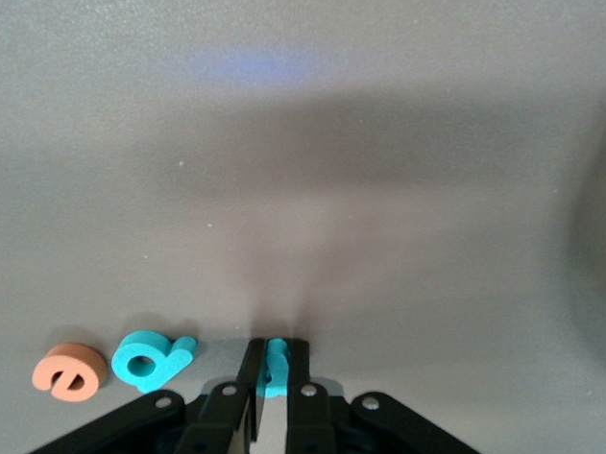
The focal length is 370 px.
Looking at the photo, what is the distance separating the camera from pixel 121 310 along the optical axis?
150mm

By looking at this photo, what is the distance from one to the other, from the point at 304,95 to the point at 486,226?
82 millimetres

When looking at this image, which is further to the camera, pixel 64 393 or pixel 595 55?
pixel 64 393

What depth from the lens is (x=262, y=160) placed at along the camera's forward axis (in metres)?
0.128

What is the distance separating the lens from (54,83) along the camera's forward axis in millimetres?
117

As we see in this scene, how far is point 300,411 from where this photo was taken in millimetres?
107

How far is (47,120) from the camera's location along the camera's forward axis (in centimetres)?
12.1

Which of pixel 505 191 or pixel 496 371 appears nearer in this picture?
pixel 505 191

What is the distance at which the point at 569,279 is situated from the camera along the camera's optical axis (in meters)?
0.148

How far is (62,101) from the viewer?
11.9 cm

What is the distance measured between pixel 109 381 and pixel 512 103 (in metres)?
0.195

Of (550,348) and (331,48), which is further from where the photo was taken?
(550,348)

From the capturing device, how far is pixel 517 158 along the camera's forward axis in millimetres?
129

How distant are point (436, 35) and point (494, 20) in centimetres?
1.8

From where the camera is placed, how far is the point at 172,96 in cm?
11.9

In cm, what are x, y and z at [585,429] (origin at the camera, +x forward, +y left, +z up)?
(18.2, -14.1, -10.1)

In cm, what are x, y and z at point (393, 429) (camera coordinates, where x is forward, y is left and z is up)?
(9.8, -2.4, -5.4)

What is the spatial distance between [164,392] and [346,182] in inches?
3.57

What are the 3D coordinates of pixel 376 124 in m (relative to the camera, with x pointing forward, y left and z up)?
(0.124, -0.025, 0.034)

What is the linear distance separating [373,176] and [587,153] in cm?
7.5

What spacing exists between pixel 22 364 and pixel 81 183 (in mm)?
91
